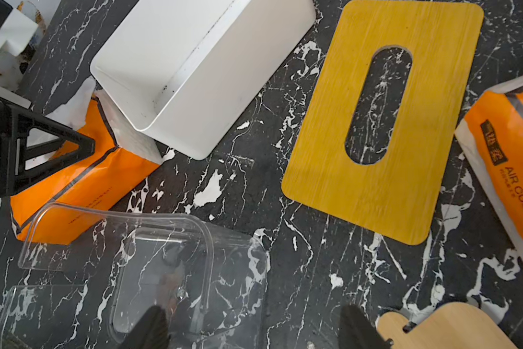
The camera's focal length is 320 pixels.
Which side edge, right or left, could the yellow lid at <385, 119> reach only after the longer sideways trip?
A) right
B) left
B
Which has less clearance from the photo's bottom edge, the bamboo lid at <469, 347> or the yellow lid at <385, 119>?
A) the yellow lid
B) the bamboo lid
B
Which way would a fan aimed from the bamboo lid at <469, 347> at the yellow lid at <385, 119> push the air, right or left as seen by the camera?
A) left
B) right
A
